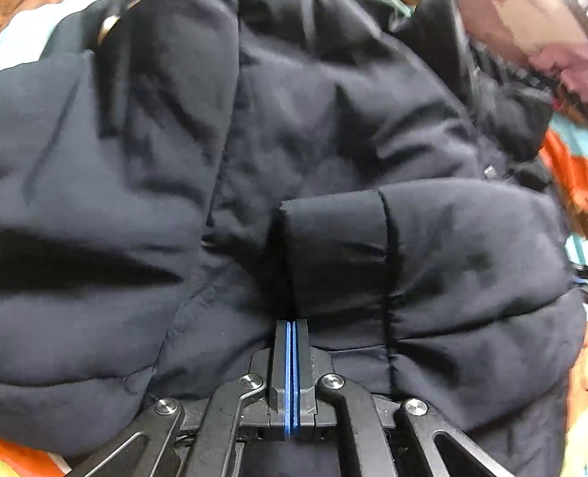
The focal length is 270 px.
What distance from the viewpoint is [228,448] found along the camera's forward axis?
0.048m

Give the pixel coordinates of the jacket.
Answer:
[109, 208]

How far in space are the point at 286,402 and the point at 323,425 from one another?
0.013 m

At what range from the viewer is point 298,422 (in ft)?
0.210

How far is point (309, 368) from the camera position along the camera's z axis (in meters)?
0.084

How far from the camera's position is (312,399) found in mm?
72

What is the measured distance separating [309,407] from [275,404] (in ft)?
0.034

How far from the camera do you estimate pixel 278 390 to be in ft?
0.238

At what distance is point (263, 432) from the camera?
0.062 m

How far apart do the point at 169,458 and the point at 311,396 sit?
4.6 cm

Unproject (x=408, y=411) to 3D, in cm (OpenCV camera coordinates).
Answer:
(3.4, 5.0, 6.1)

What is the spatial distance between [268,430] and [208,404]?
0.019 meters

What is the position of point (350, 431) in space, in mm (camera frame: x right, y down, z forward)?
(15, 49, 55)

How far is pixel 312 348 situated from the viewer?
0.323ft

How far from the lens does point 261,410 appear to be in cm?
6.8
